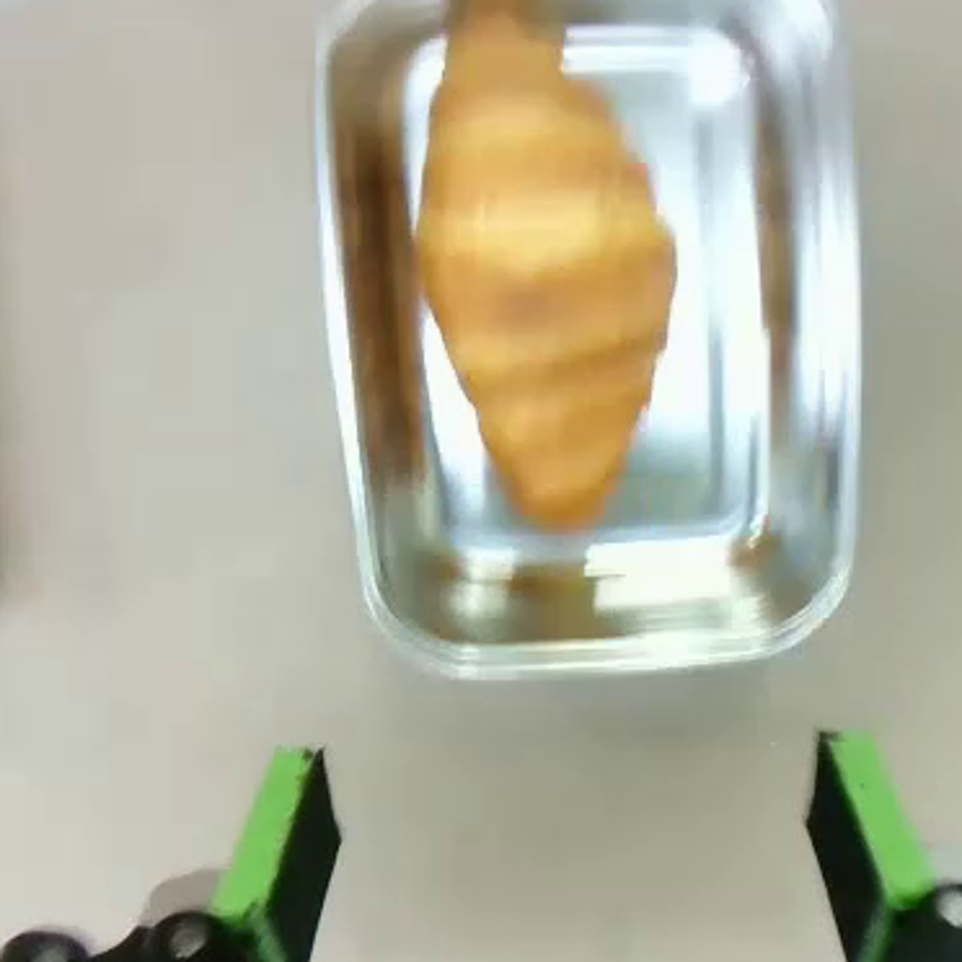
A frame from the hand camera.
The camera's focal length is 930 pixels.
the bread near x=544, y=285 width (mm) = 65
the container near x=585, y=611 → the bread near x=544, y=285 length (mm) = 95
more distant of the bread near x=544, y=285 / the container near x=585, y=611 = container
